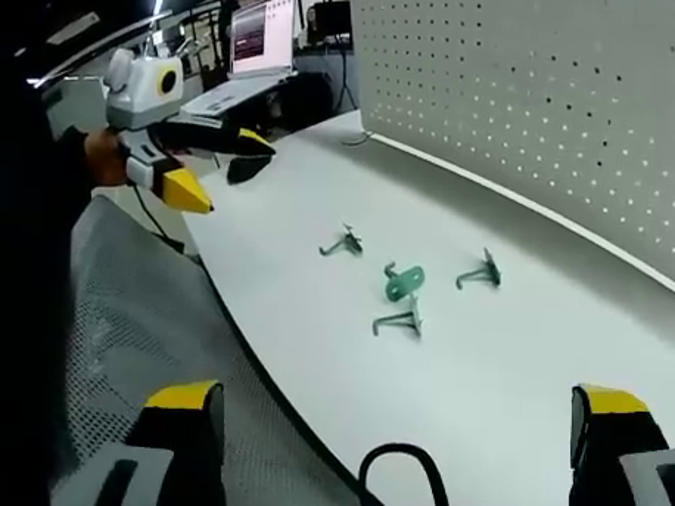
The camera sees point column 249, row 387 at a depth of 255 millimeters.
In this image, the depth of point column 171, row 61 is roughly 230 millimeters.
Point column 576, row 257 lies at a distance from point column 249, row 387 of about 373 millimeters.
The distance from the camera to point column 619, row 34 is 143 millimeters.
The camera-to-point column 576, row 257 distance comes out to 282 millimeters.
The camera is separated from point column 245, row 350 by 297 millimeters.
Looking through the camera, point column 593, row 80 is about 199 millimeters away.
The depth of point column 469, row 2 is 263 millimeters.
